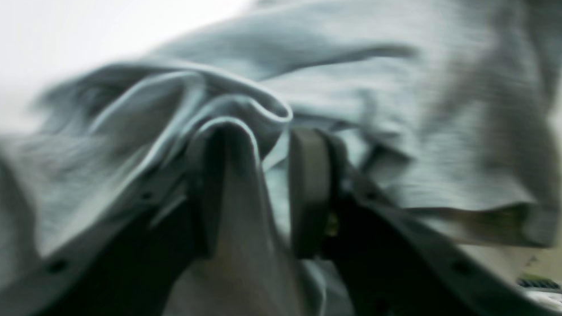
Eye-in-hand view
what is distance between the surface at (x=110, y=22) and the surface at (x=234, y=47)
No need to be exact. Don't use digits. eight centimetres
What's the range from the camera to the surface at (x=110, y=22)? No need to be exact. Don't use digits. seventeen centimetres
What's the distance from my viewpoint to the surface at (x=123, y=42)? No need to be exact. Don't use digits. seventeen centimetres
